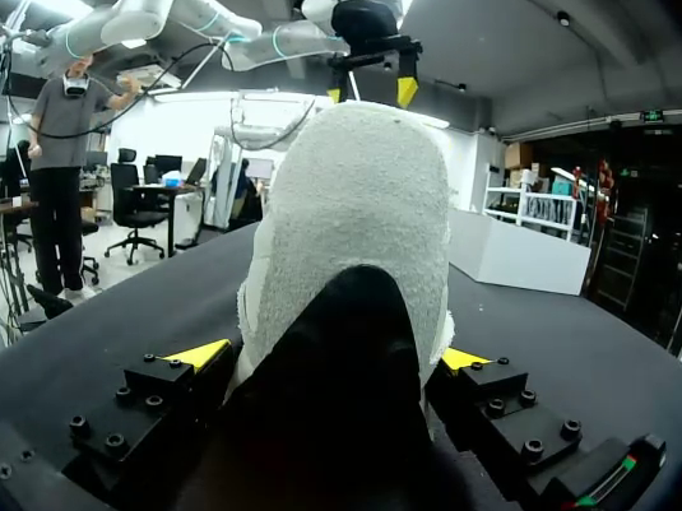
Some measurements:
I'd like the distance from the camera to the spot at pixel (153, 223). Tell me briefly.
Answer:
Approximately 2130 millimeters.
Tell me which of the spot at pixel (152, 275) and the spot at pixel (390, 305) is more distant from the lens. Answer in a sentence.
Answer:
The more distant is the spot at pixel (152, 275).
What's the depth of the spot at pixel (111, 358) in this frame? Tell me briefly.
Answer:
Approximately 95 millimeters.
